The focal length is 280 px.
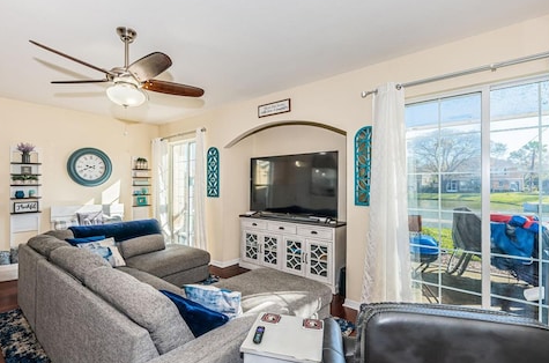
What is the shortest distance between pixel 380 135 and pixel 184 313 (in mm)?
2286

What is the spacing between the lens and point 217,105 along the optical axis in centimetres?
444

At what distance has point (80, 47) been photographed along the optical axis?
7.93ft

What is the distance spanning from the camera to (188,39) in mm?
2388

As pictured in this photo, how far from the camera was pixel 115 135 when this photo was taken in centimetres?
504

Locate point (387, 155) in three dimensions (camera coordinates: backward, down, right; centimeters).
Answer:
(-272, -24, 105)

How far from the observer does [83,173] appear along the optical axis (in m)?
4.61

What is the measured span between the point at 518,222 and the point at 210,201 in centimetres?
382

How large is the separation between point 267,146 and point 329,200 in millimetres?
1548

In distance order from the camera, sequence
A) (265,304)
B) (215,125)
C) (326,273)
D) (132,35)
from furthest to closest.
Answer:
(215,125), (326,273), (132,35), (265,304)

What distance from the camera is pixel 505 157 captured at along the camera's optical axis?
2.39 metres

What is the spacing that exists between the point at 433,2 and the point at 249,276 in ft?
8.28

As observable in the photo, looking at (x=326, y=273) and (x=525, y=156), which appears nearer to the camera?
(x=525, y=156)

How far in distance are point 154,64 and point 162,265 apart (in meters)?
2.15

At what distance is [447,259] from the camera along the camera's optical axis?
104 inches

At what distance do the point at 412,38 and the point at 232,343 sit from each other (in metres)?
2.66

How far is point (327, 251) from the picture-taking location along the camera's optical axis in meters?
3.50

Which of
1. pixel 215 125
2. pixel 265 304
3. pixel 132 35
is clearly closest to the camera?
pixel 265 304

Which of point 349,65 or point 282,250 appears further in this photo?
point 282,250

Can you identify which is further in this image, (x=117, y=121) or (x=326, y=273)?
(x=117, y=121)

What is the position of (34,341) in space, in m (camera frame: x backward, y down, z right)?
(-2.20, 1.33, -2.00)

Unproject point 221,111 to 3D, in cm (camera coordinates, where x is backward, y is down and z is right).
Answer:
(-450, -111, -87)

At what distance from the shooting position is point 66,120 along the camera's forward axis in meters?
4.41
